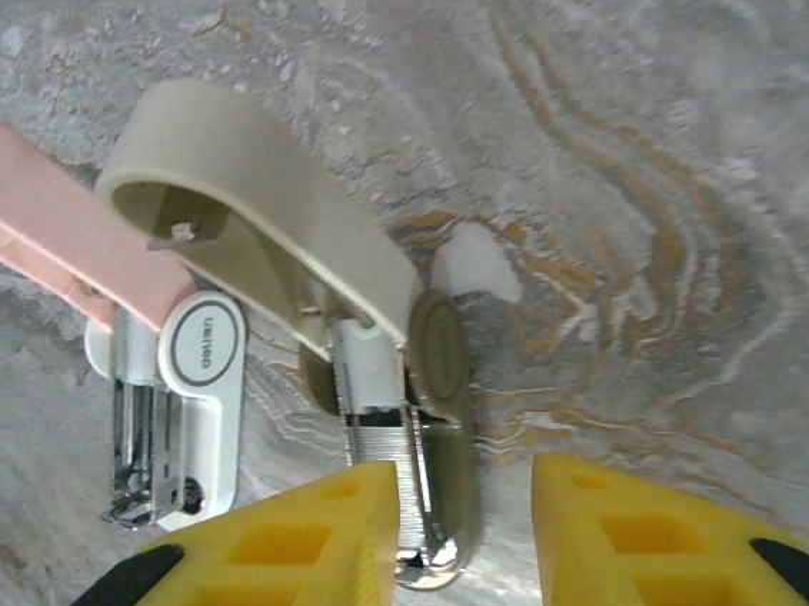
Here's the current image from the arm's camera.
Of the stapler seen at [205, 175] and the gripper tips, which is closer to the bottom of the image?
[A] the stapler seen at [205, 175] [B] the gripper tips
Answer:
[B]
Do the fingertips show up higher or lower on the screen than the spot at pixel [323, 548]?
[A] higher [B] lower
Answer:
[A]
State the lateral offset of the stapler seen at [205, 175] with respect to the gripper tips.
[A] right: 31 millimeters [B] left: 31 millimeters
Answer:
[B]
